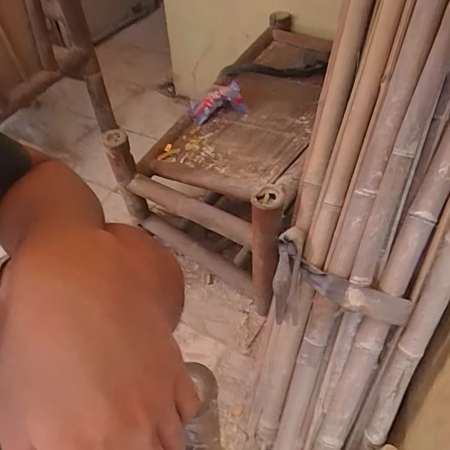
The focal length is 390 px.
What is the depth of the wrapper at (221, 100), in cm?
102.7
